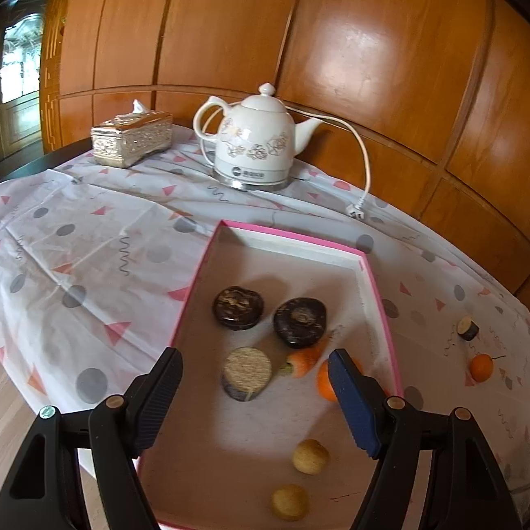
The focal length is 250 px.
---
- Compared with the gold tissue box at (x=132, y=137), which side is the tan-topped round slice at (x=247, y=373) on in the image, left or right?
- right
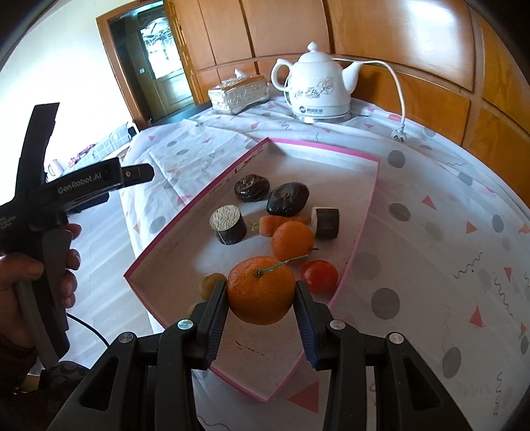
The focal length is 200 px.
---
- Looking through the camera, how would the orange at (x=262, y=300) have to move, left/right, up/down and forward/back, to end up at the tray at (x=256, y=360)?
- left by 4 mm; down by 66 mm; forward by 39 mm
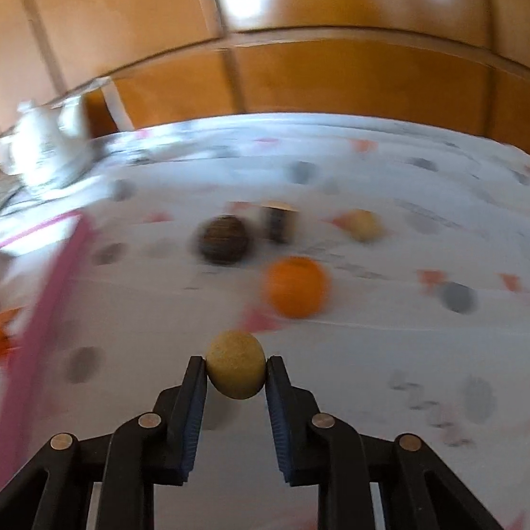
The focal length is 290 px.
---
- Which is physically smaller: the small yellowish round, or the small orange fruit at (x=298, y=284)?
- the small yellowish round
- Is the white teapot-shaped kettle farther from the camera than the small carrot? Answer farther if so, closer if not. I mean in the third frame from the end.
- farther
